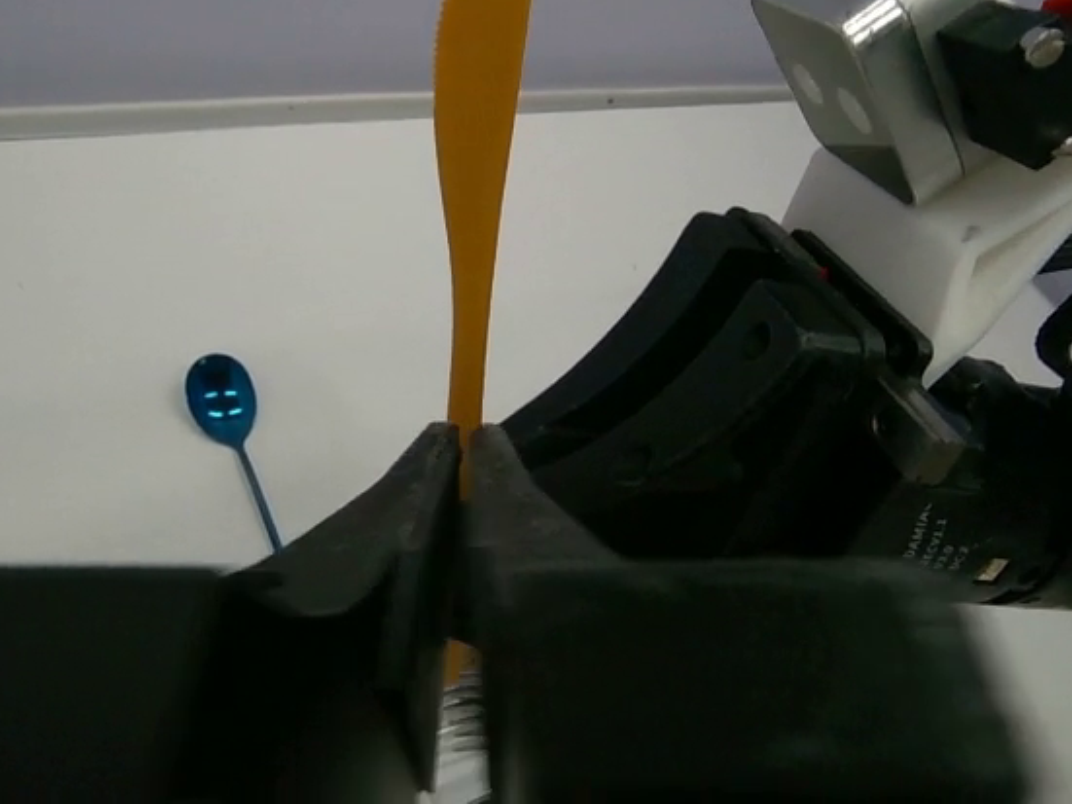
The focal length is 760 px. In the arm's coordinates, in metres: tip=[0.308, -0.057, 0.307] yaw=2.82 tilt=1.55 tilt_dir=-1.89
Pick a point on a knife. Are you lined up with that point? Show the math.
Knife: at (487, 162)
Spot straight below the gripper: (329, 736)
Offset right in the picture ≈ -0.006 m, after correcting for the viewing angle (in raw pixels, the point is right of the landing spot)
Offset up in the picture ≈ 0.027 m
Picture right, in the arm's axes = (cos(yaw), sin(yaw)) = (cos(2.82), sin(2.82)) = (-0.949, 0.316)
Picture up, in the arm's axes = (-sin(yaw), cos(yaw)) = (-0.316, -0.949)
Move = offset right × picture right + offset up × picture up = -0.006 × (-0.949, 0.316) + 0.027 × (-0.316, -0.949) = (-0.003, -0.028) m
Goal = tip + move = (0.308, -0.057) + (-0.003, -0.028) = (0.305, -0.085) m
Distance to move = √((-0.003)² + (-0.028)²) = 0.028 m
Lined up (within 0.02 m)? 0.028 ≥ 0.02, so no
